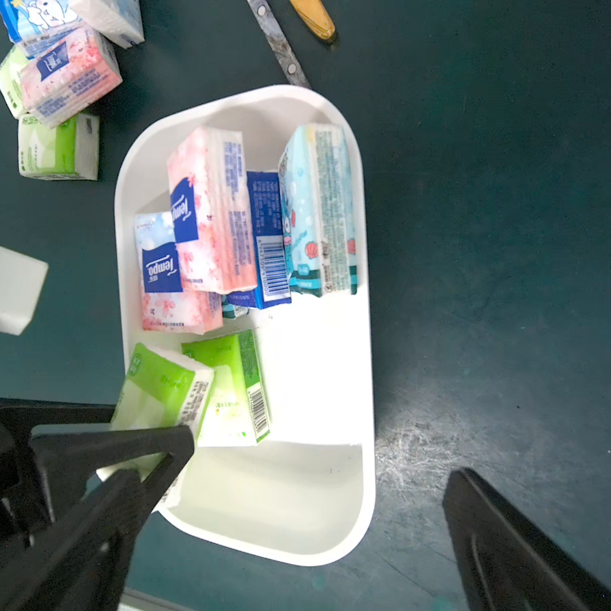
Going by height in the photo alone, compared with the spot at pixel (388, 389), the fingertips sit lower.
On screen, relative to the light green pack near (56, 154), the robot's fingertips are lower.
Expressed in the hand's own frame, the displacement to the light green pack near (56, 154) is 20.6 cm left, 6.1 cm up and 25.9 cm forward.
